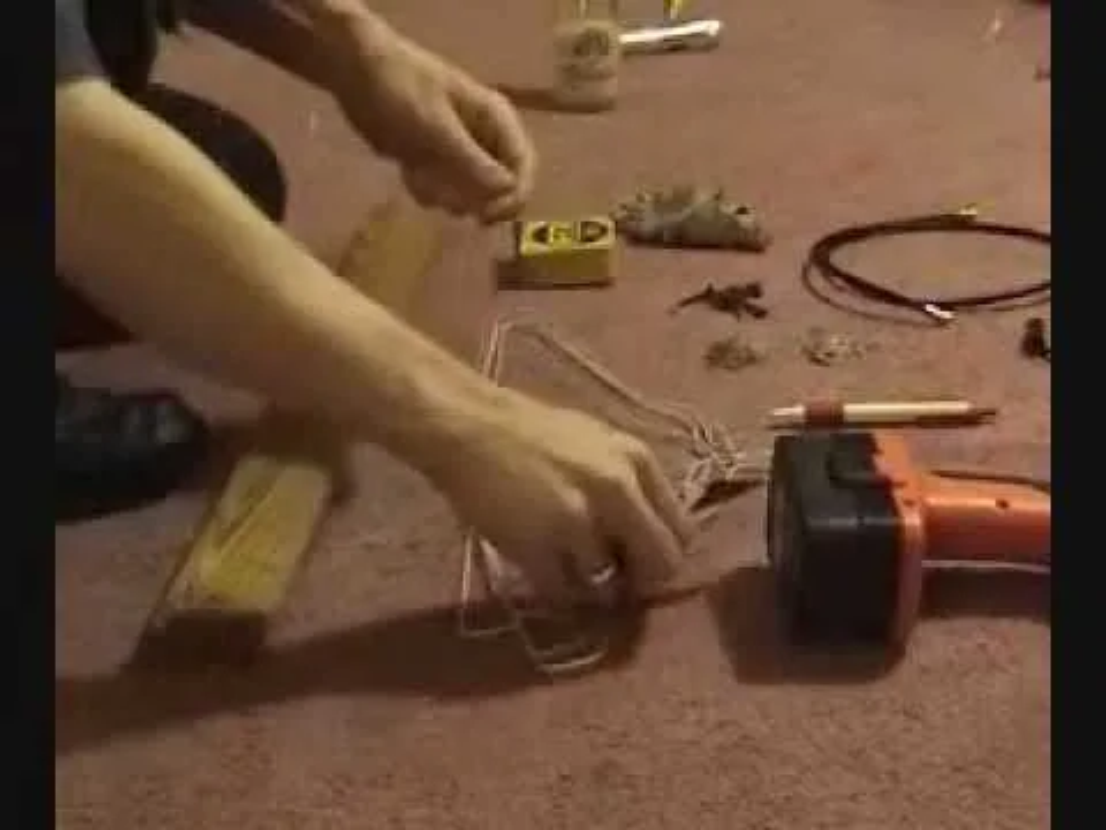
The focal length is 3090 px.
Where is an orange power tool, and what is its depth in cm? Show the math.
Position in the image: (885, 531)
Endpoints: (768, 540), (1051, 519)
Span in pixels = sqrt((1051 - 768)^2 + (540 - 519)^2) = 284 px
Real span: about 17.6 cm
Distance from the camera = focal length * real span / span in pixels = 3090 * 17.6 / 284 = 191.5 cm
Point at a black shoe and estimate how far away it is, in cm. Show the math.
Position in the image: (120, 448)
Endpoints: (54, 464), (206, 427)
Span in pixels = sqrt((206 - 54)^2 + (464 - 427)^2) = 156 px
Real span: about 10.7 cm
Distance from the camera = focal length * real span / span in pixels = 3090 * 10.7 / 156 = 211.9 cm
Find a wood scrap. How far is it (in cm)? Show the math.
Position in the image: (284, 476)
Endpoints: (192, 646), (418, 208)
Span in pixels = sqrt((418 - 192)^2 + (646 - 208)^2) = 493 px
Real span: about 32.4 cm
Distance from the camera = focal length * real span / span in pixels = 3090 * 32.4 / 493 = 203.1 cm
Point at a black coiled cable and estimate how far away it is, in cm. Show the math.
Position in the image: (925, 227)
Endpoints: (807, 259), (1051, 280)
Span in pixels = sqrt((1051 - 807)^2 + (280 - 259)^2) = 245 px
Real span: about 19.4 cm
Distance from the camera = focal length * real span / span in pixels = 3090 * 19.4 / 245 = 244.7 cm
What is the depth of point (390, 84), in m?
2.30
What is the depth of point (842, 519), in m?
1.88
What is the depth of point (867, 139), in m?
2.73
